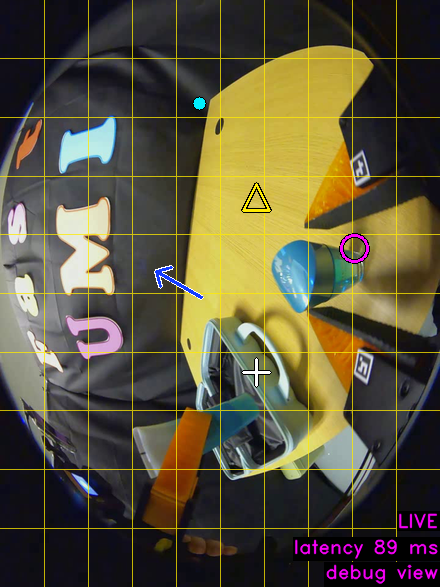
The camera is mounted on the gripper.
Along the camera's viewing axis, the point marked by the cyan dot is 468mm out.
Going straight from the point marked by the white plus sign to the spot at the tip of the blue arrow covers 607mm.
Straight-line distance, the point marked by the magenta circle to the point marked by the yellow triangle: 234mm.
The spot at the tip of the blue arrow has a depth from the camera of 746mm.
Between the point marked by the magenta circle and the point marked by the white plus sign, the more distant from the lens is the point marked by the white plus sign.
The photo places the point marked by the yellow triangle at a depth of 339mm.
